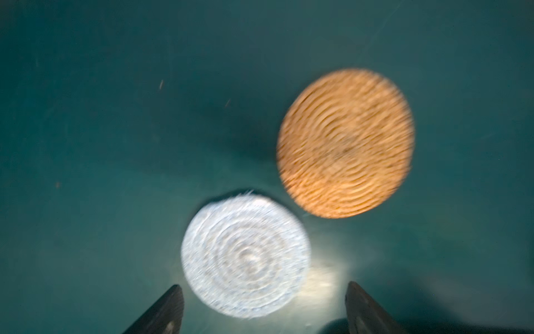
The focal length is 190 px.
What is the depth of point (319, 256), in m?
0.16
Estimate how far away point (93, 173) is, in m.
0.14
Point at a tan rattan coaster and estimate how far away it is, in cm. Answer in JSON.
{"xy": [345, 147], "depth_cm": 14.6}
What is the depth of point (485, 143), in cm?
15.2
